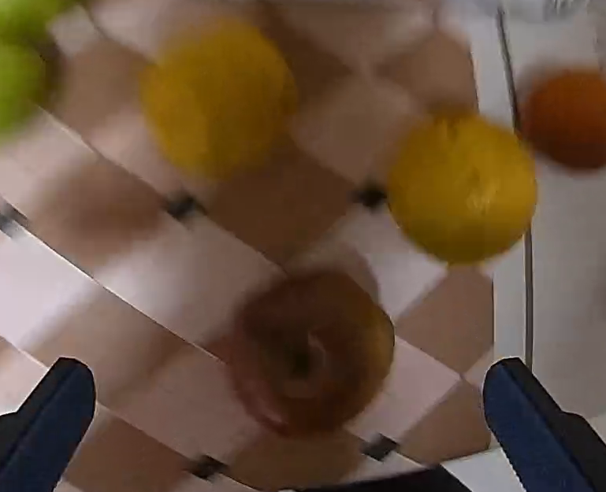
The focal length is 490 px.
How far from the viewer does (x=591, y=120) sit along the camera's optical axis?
0.18m

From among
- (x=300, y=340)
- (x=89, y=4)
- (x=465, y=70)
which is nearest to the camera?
(x=300, y=340)

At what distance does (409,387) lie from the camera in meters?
0.21

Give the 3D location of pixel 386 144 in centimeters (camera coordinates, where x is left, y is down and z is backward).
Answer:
(-3.7, -4.5, -21.0)

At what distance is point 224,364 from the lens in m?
0.20

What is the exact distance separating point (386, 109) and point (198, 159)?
0.10 m

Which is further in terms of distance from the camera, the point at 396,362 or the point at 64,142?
the point at 396,362

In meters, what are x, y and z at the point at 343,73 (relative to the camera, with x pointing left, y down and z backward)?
(-0.019, -0.077, -0.206)

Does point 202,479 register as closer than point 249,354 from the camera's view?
No

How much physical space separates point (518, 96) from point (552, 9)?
0.170 ft

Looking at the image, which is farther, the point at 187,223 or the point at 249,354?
the point at 187,223

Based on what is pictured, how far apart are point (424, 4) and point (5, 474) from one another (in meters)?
0.23

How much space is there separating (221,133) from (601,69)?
225 millimetres

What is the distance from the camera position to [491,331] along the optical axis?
219 mm

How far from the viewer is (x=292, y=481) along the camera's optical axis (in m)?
0.21

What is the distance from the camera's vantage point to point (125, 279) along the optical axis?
19.5 centimetres

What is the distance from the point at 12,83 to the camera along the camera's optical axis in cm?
15.2

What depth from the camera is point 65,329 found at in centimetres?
19.1

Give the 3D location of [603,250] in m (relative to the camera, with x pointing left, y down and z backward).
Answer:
(-0.165, 0.005, -0.229)

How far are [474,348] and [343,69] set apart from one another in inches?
5.66

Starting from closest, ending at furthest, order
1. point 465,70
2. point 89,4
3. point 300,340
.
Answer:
point 300,340 < point 89,4 < point 465,70

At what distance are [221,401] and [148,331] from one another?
0.04m

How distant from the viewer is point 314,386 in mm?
151
